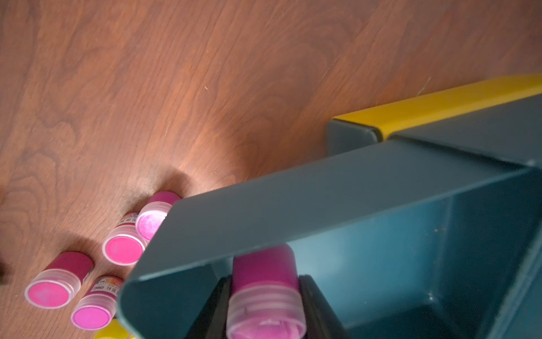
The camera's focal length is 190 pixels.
**Question:** Checking: how far is point (412, 73) from my camera right now?
**Answer:** approximately 196 millimeters

**Question:** Is point (264, 303) farther from the camera than point (54, 275), or is it the other way around?
**Answer:** point (54, 275)

**Question:** Checking: how far is point (282, 325) from my camera right now?
**Answer:** approximately 64 millimeters

**Question:** Going by depth from the camera, is point (88, 154) the nearer one relative to point (321, 322)? Reply YES or NO.
**Answer:** NO

